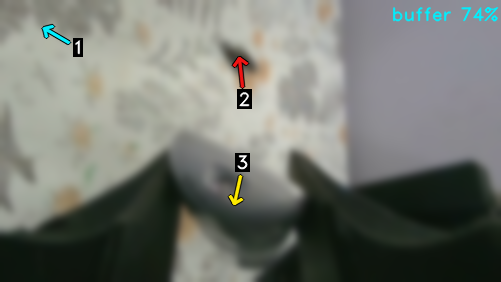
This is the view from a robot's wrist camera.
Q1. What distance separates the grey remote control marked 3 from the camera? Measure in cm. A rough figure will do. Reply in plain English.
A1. Somewhere near 10 centimeters.

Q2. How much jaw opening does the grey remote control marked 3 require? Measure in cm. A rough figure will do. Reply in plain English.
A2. About 4 centimeters, judging by the image.

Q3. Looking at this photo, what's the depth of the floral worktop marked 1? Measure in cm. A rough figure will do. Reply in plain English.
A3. About 22 centimeters from the camera.

